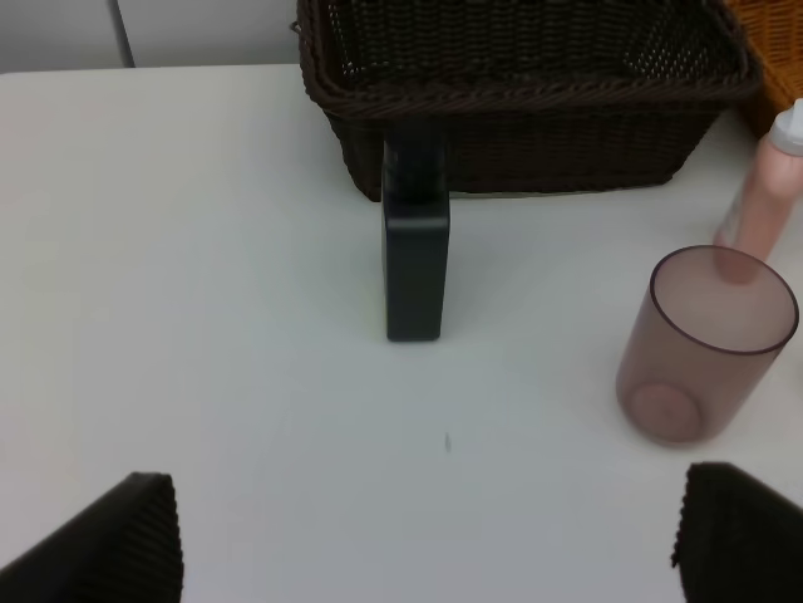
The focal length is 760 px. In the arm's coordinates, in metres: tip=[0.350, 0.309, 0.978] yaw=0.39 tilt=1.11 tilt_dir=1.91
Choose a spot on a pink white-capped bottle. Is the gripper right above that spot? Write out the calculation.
Pink white-capped bottle: pixel (757, 219)
Going straight down, the gripper lands: below the picture
Offset right in the picture ≈ 0.228 m
Offset up in the picture ≈ 0.280 m
Picture right, in the arm's axes = (cos(yaw), sin(yaw)) = (cos(0.39), sin(0.39)) = (0.925, 0.380)
Picture up, in the arm's axes = (-sin(yaw), cos(yaw)) = (-0.380, 0.925)
Move = offset right · picture right + offset up · picture up = 0.228 · (0.925, 0.380) + 0.280 · (-0.380, 0.925) = (0.104, 0.346) m
New position = tip + move = (0.350, 0.309) + (0.104, 0.346) = (0.454, 0.655) m
Length of the move = √(0.104² + 0.346²) = 0.361 m
Lined up (within 0.02 m)? 0.361 ≥ 0.02, so no
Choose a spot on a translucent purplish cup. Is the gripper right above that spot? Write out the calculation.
Translucent purplish cup: pixel (712, 329)
Going straight down, the gripper lands: below the picture
Offset right in the picture ≈ 0.179 m
Offset up in the picture ≈ 0.197 m
Picture right, in the arm's axes = (cos(yaw), sin(yaw)) = (cos(0.39), sin(0.39)) = (0.925, 0.380)
Picture up, in the arm's axes = (-sin(yaw), cos(yaw)) = (-0.380, 0.925)
Move = offset right · picture right + offset up · picture up = 0.179 · (0.925, 0.380) + 0.197 · (-0.380, 0.925) = (0.091, 0.250) m
New position = tip + move = (0.350, 0.309) + (0.091, 0.250) = (0.441, 0.559) m
Length of the move = √(0.091² + 0.250²) = 0.266 m
Lined up (within 0.02 m)? 0.266 ≥ 0.02, so no
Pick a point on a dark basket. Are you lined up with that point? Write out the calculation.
Dark basket: pixel (553, 94)
Going straight down, the gripper lands: below the picture
Offset right in the picture ≈ 0.103 m
Offset up in the picture ≈ 0.342 m
Picture right, in the arm's axes = (cos(yaw), sin(yaw)) = (cos(0.39), sin(0.39)) = (0.925, 0.380)
Picture up, in the arm's axes = (-sin(yaw), cos(yaw)) = (-0.380, 0.925)
Move = offset right · picture right + offset up · picture up = 0.103 · (0.925, 0.380) + 0.342 · (-0.380, 0.925) = (-0.035, 0.355) m
New position = tip + move = (0.350, 0.309) + (-0.035, 0.355) = (0.315, 0.664) m
Length of the move = √((-0.035)² + 0.355²) = 0.357 m
Lined up (within 0.02 m)? 0.357 ≥ 0.02, so no
